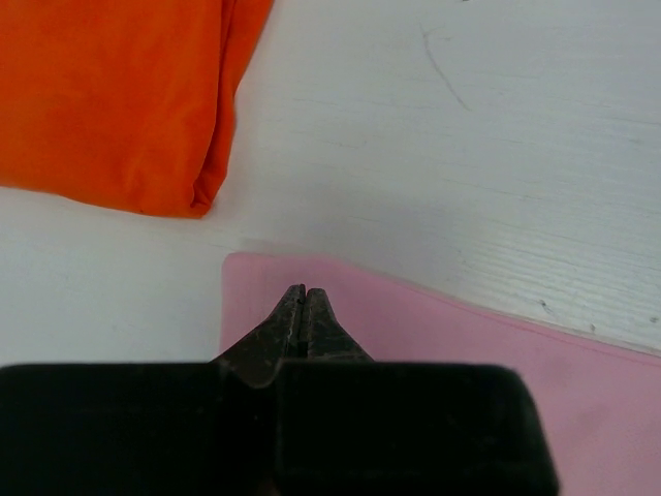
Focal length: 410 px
The actual distance between pixel (563, 127) and pixel (636, 172) is close to 3.1 cm.
Looking at pixel (58, 180) and pixel (563, 127), what sits nearer the lens is pixel (563, 127).
The depth of pixel (460, 41) is 17.1 cm.
distance from pixel (48, 25) to pixel (58, 180) is roughly 8.0 cm
Along the camera's viewing axis, pixel (70, 259) is 22.3 cm out.
The distance between the lens and pixel (48, 25) is 20.2 cm.
From the look of it, pixel (636, 172) is 15.1 cm from the camera.
